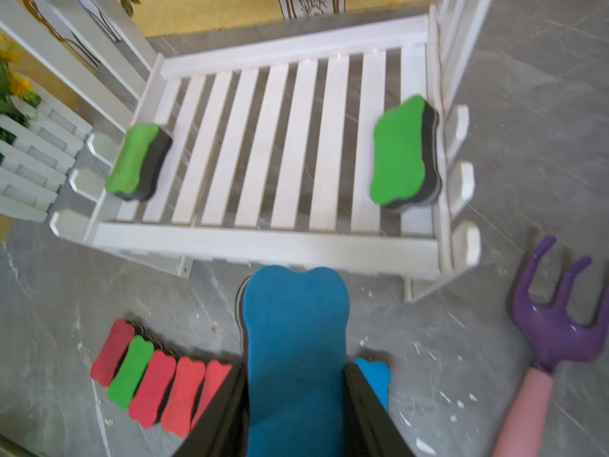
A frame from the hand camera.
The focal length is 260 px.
In the comparison between the shelf at pixel 266,245 and the green eraser at pixel 136,160, the closer to the camera is the shelf.
The z-distance from the camera to the purple rake at pixel 563,318 is 253 millimeters.
The distance between the lens and the blue eraser at pixel 295,356 is 87 millimeters.
In this image, the depth of point 558,146 is roughly 316 millimeters.
From the lens, point 560,118 is about 327 millimeters away.
The estimated depth of point 404,76 from the camera is 224 millimeters.
Point 476,299 sits 276 millimeters from the camera.
Between point 444,395 and point 510,88, the object deeper in the scene is point 510,88.
